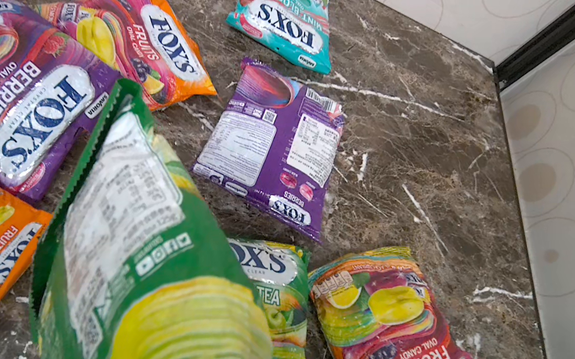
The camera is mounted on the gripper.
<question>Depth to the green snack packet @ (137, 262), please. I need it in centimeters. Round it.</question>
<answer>About 9 centimeters.</answer>
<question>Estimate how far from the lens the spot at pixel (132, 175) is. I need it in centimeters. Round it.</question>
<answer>It's roughly 10 centimeters from the lens.</answer>
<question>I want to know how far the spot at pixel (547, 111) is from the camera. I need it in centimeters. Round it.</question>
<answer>Estimated at 60 centimeters.</answer>
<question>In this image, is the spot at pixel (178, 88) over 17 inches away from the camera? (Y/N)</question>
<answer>N</answer>
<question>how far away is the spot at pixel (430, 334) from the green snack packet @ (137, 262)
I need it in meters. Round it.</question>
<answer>~0.28 meters</answer>
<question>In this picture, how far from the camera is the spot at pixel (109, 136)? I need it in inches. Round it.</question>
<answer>Around 5 inches.</answer>
